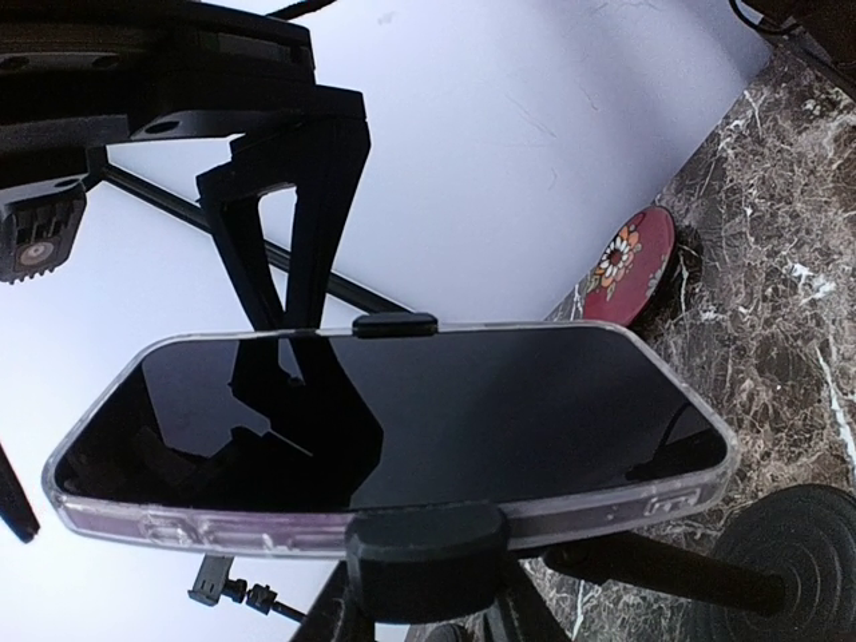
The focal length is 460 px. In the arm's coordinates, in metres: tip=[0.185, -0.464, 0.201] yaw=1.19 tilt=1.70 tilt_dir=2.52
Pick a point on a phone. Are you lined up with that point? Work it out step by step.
Phone: at (238, 444)
Going straight down, the gripper lands at: (427, 565)
Offset right in the picture ≈ 0.010 m, after correcting for the viewing angle (in raw pixels, the point is left of the landing spot)
Offset up in the picture ≈ -0.003 m
Picture right, in the arm's axes = (cos(yaw), sin(yaw)) = (cos(1.19), sin(1.19)) = (0.372, 0.928)
Picture up, in the arm's axes = (-sin(yaw), cos(yaw)) = (-0.928, 0.372)
Move = offset right × picture right + offset up × picture up = 0.010 × (0.372, 0.928) + (-0.003) × (-0.928, 0.372) = (0.007, 0.008) m
New position = tip + move = (0.185, -0.464) + (0.007, 0.008) = (0.192, -0.456) m
Distance to move = √(0.007² + 0.008²) = 0.011 m
Lined up (within 0.02 m)? 0.011 < 0.02, so yes
